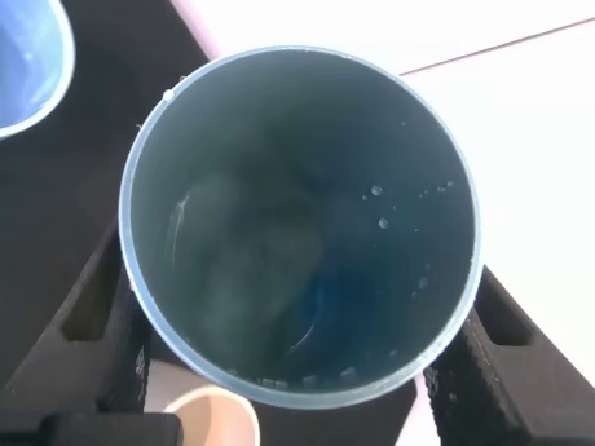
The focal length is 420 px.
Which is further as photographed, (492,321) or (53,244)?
(53,244)

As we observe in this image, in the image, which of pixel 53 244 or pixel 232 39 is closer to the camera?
pixel 53 244

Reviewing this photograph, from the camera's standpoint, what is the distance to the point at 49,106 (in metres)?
0.162

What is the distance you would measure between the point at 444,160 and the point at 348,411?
446 mm

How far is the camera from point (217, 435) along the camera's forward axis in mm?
262

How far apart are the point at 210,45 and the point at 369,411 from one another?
43.2cm

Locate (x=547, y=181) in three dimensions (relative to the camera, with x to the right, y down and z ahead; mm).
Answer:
(205, -34, 372)

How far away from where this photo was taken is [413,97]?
0.088 m

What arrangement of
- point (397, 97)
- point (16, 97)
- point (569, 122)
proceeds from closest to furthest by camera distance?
point (397, 97) → point (16, 97) → point (569, 122)

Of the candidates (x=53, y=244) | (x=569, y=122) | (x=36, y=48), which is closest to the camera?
(x=36, y=48)

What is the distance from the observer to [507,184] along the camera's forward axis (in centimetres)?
38.3

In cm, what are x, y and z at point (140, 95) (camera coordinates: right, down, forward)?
(-11.4, -9.3, 29.5)

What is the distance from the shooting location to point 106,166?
0.908ft

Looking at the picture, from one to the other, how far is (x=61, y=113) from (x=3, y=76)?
4.2 centimetres

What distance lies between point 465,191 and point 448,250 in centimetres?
1.2

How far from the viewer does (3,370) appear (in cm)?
23.0

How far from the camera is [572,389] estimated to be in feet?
0.248

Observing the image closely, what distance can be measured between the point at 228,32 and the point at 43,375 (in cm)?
33.6

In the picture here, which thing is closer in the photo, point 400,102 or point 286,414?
point 400,102

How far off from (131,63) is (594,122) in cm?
34.4

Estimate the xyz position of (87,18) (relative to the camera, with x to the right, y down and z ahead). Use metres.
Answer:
(-0.141, -0.137, 0.268)

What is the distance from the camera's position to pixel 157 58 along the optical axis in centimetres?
30.4

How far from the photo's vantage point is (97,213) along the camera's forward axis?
0.270m
